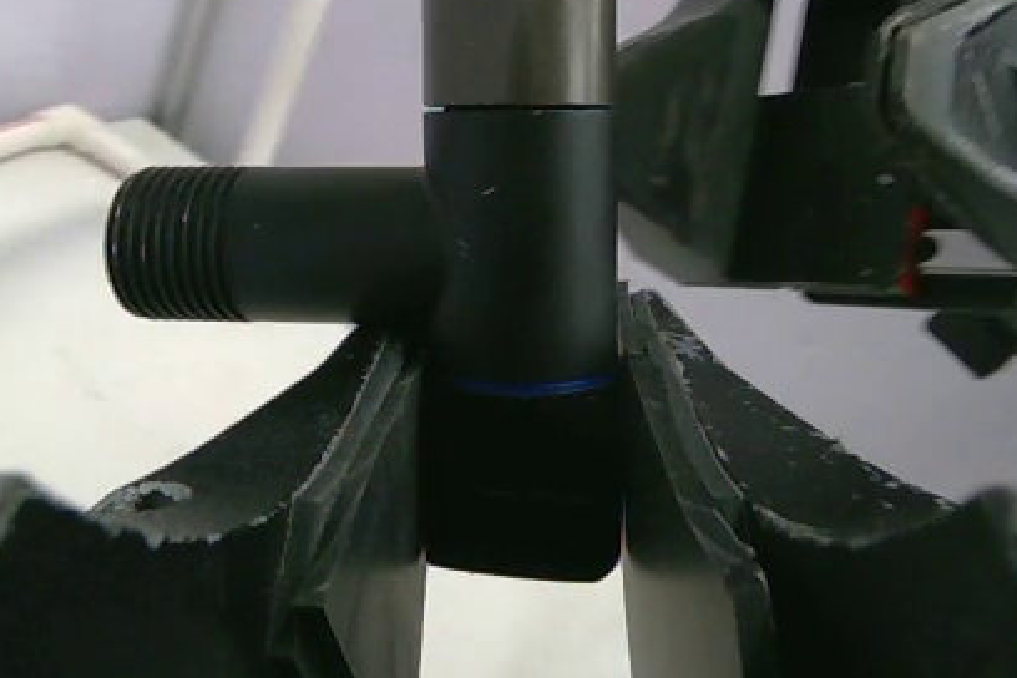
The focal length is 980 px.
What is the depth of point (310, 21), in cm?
76.6
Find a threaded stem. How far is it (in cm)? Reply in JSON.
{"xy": [165, 220], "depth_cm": 12.6}
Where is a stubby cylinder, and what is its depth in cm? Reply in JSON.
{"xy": [210, 243], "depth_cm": 12.5}
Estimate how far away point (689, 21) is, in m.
0.22
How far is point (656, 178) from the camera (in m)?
0.20
